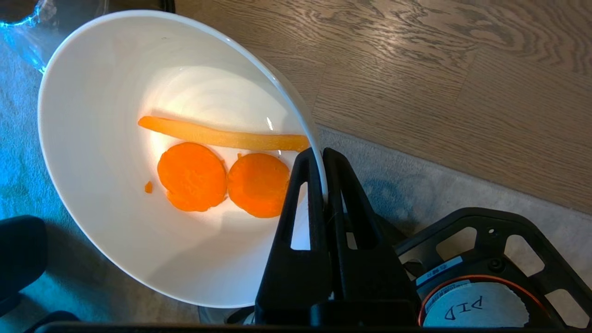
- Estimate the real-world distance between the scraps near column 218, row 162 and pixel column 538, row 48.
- ~754 millimetres
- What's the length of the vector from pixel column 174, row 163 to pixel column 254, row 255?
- ~59 millimetres
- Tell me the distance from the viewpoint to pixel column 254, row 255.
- ~145 millimetres
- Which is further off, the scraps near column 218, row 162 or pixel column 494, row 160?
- Pixel column 494, row 160
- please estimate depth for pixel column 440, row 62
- ~650 millimetres
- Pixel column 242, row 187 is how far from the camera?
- ~140 millimetres
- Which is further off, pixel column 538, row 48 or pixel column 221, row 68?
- Pixel column 538, row 48
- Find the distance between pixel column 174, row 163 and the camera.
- ~142 millimetres
